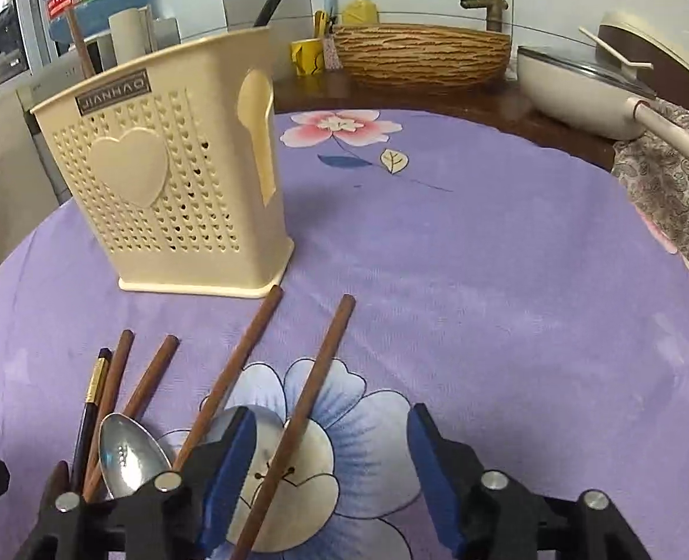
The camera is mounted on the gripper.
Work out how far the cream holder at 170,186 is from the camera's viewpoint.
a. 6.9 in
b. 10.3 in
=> a.
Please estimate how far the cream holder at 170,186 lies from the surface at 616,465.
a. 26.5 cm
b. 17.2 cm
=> a.
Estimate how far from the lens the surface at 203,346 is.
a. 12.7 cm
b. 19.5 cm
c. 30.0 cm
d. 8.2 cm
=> b.
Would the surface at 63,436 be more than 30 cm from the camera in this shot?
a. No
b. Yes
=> a.
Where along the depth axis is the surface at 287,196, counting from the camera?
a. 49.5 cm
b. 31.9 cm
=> b.
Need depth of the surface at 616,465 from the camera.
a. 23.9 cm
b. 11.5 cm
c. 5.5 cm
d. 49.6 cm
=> b.
